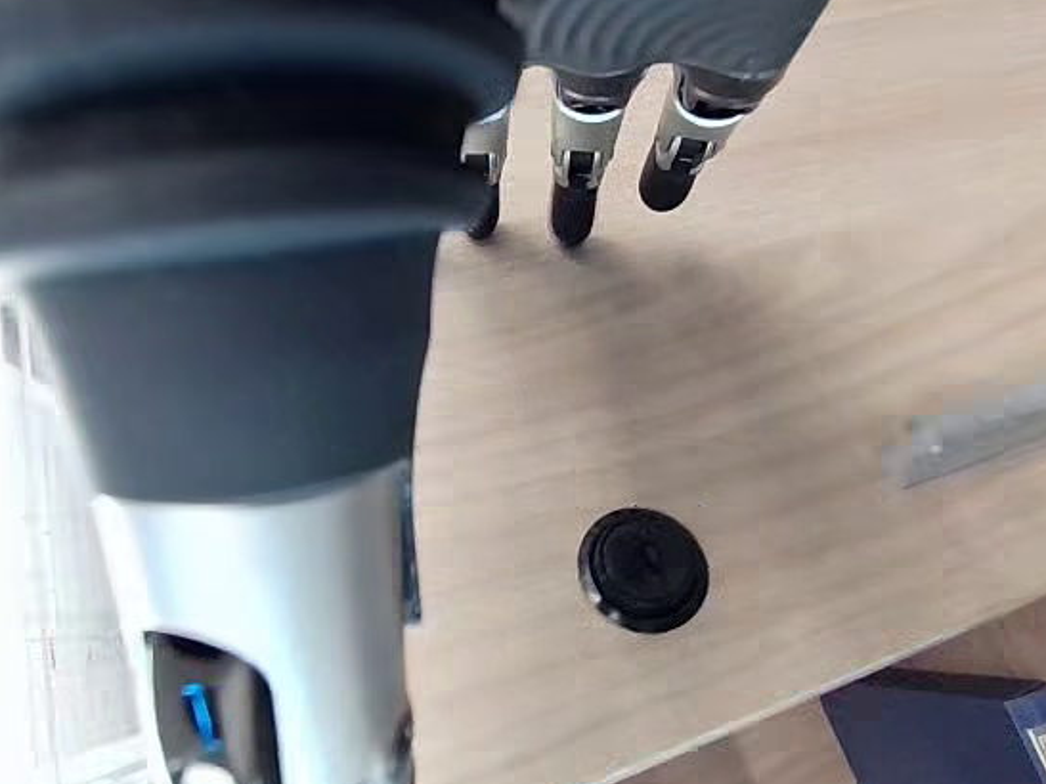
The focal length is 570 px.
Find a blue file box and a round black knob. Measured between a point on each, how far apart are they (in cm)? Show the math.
Blue file box: pixel (964, 737), depth ≈ 40.7 cm
Round black knob: pixel (645, 568), depth ≈ 15.7 cm
Difference across the image ≈ 36.1 cm
Depth difference = 40.7 - 15.7 = 25.0 cm
Distance = sqrt(difference across the image^2 + depth difference^2) = sqrt(36.1^2 + 25.0^2) = 43.9 cm
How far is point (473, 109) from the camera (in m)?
0.06
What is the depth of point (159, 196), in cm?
4.3
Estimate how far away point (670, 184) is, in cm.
17.7
